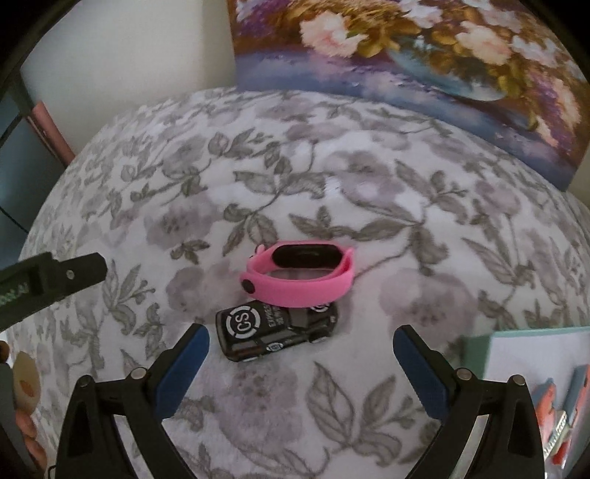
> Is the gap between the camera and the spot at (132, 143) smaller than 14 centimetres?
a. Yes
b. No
b
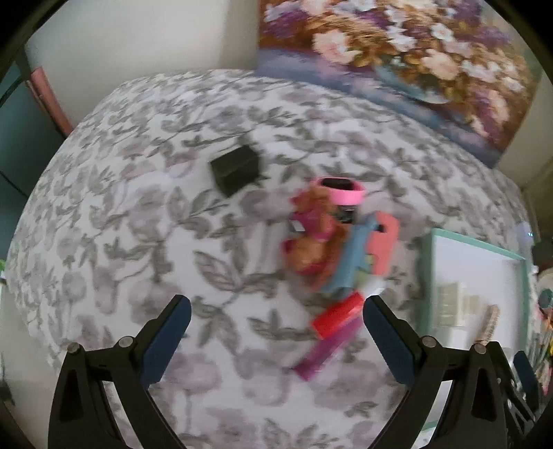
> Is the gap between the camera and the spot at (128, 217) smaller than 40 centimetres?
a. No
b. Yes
b
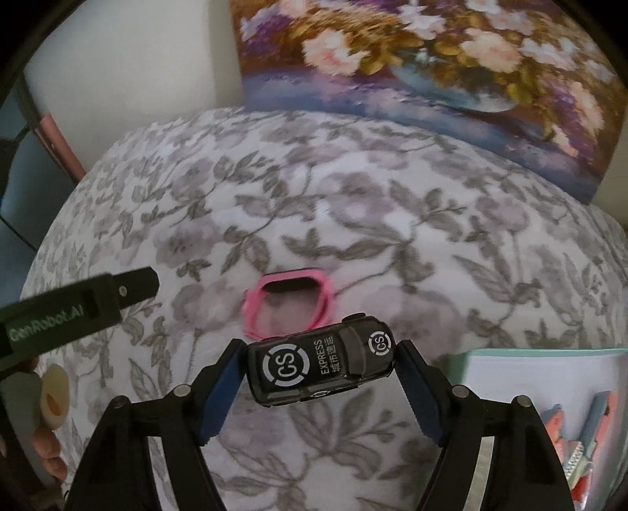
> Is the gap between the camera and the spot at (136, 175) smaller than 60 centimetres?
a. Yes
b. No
a
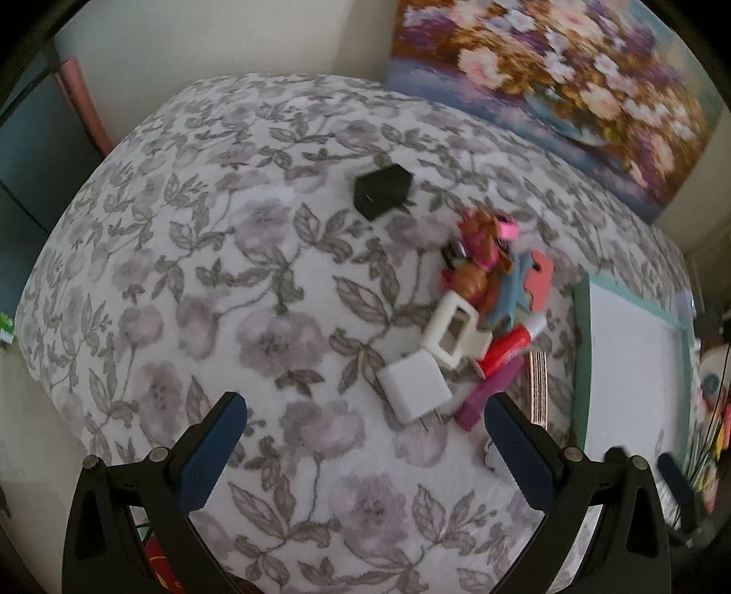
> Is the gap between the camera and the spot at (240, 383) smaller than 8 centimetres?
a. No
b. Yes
a
